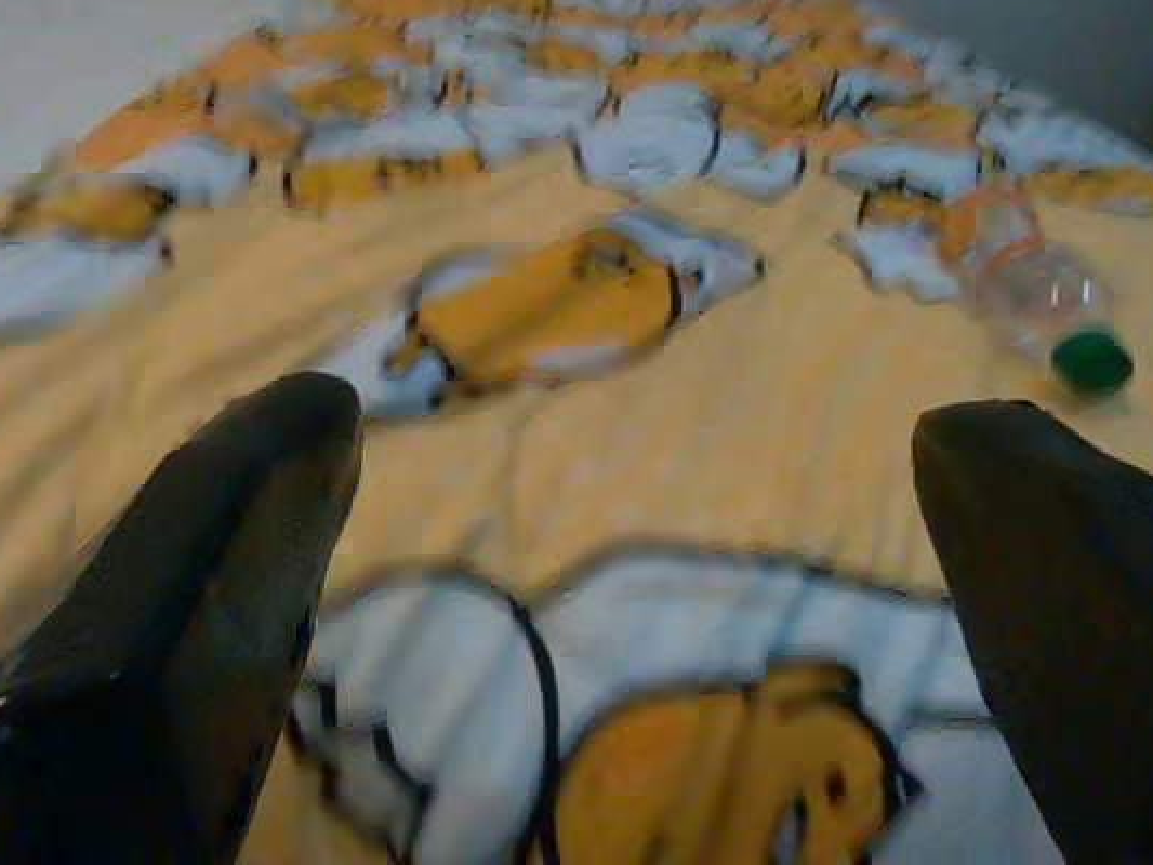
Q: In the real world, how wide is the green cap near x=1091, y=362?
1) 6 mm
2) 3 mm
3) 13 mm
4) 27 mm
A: 4
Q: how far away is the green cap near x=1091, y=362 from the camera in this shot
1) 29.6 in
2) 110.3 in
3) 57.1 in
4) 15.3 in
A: 4
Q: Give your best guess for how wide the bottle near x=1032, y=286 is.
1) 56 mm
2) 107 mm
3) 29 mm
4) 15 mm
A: 1
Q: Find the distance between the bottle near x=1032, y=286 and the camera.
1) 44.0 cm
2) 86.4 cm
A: 1
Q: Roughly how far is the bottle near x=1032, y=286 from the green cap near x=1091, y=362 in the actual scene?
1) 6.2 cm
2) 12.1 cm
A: 1
